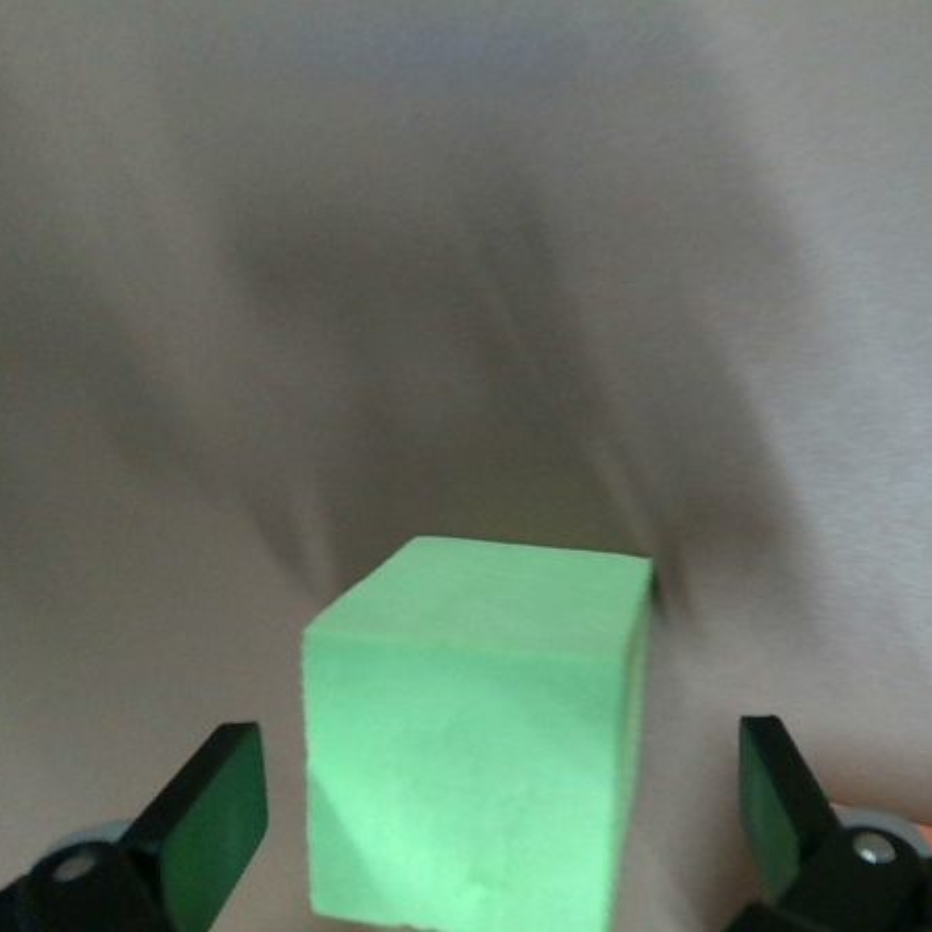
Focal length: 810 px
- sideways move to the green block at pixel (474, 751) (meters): 0.004 to the left
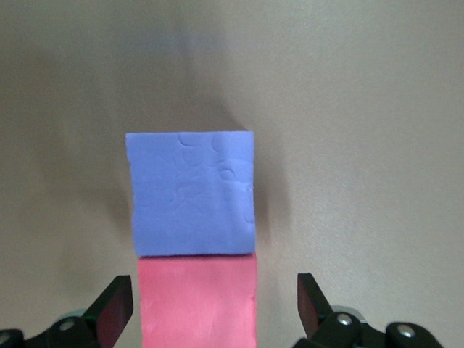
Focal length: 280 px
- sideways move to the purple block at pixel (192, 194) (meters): 0.009 to the left
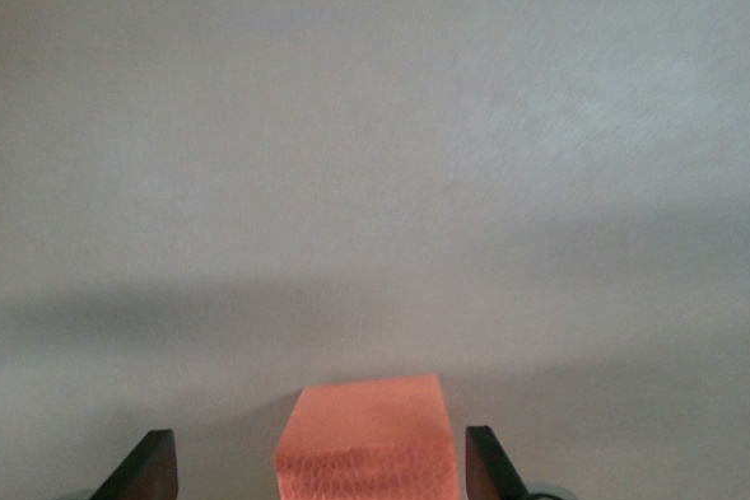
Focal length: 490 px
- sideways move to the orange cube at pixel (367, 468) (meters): 0.015 to the right
